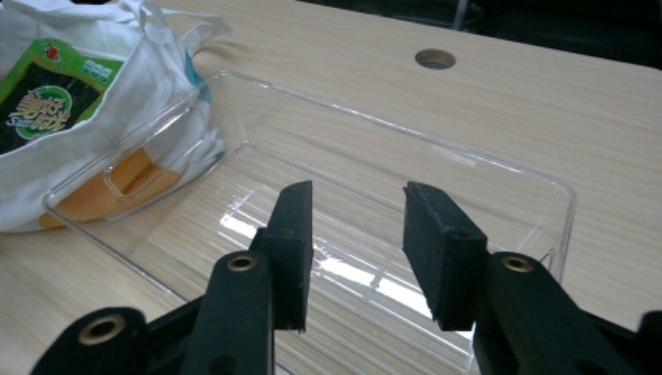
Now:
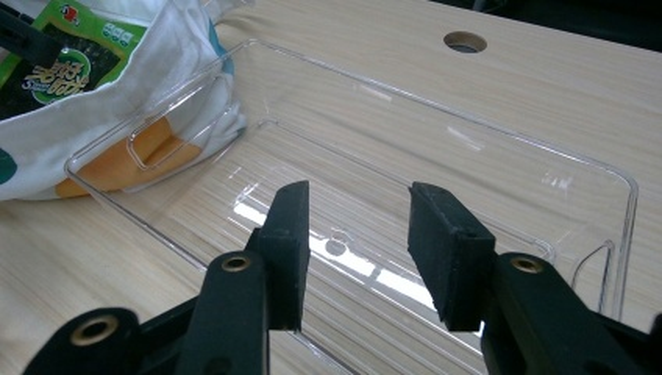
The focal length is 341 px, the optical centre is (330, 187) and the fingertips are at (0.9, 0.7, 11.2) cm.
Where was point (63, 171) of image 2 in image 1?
[41, 206]
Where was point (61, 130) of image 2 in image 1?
[40, 167]
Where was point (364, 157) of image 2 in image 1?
[337, 175]
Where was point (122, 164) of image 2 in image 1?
[102, 194]
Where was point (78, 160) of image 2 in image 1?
[56, 194]
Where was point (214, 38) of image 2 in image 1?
[190, 69]
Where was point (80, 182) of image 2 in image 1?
[57, 216]
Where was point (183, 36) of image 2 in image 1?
[157, 71]
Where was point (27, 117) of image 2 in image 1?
[8, 157]
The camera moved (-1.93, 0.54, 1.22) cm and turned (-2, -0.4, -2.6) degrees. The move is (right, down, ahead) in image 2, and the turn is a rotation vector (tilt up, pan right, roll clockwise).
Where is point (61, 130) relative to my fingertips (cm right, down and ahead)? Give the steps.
In image 1: (40, 167)
Lens distortion: small
With the camera's turn undone = (40, 167) rotated by (2, 0.4, 2.6) degrees = (45, 142)
Parallax in x = 45 − 61 = -16 px
Pixels from centre = 45 − 330 = -285 px
Depth = (focal length × move right − pixels from centre × move ahead) / parallax = (341 × (-1.93) − (-285) × 1.22) / (-16) = (-658.13 − (-347.7)) / (-16) = -310.43 / (-16) = 19.4 cm
Right of the camera ≈ -15.5 cm
Down from the camera ≈ -3.3 cm
From the fingertips = (right, down, depth) − fingertips = (-15.5, -3.3, 19.4) − (0.9, 0.7, 11.2) = (-16.4, -4.0, 8.2) cm
Is that point where the fingertips would close? no
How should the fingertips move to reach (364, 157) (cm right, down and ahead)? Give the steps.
In image 1: (337, 175)
Lens distortion: small
With the camera's turn undone = (337, 175) rotated by (2, 0.4, 2.6) degrees = (340, 163)
Parallax in x = 340 − 364 = -24 px
Pixels from centre = 340 − 330 = 10 px
Depth = (focal length × move right − pixels from centre × move ahead) / parallax = (341 × (-1.93) − 10 × 1.22) / (-24) = (-658.13 − 12.2) / (-24) = -670.33 / (-24) = 27.9 cm
Right of the camera = (x − centre x) × depth / focal length = (364 − 330) × 27.9 / 341 = 2.8 cm
Down from the camera = (y − centre y) × depth / focal length = (157 − 187) × 27.9 / 341 = -2.5 cm
From the fingertips = (right, down, depth) − fingertips = (2.8, -2.5, 27.9) − (0.9, 0.7, 11.2) = (1.9, -3.2, 16.7) cm
Is that point where the fingertips would close? no
